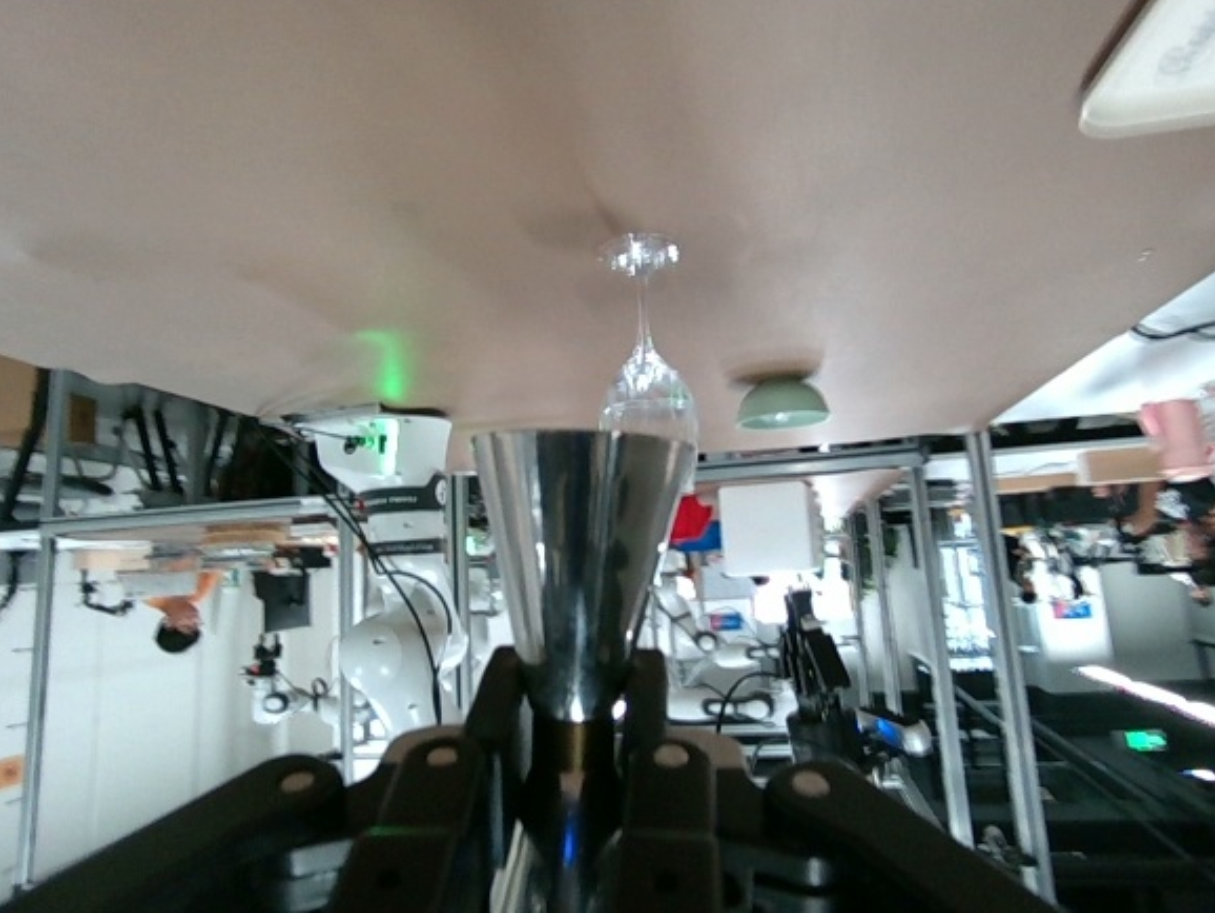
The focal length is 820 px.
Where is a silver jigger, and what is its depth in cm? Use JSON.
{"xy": [581, 503], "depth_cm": 13.4}
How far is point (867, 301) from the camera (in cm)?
82.9
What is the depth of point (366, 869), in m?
0.09
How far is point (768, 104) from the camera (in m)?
0.46
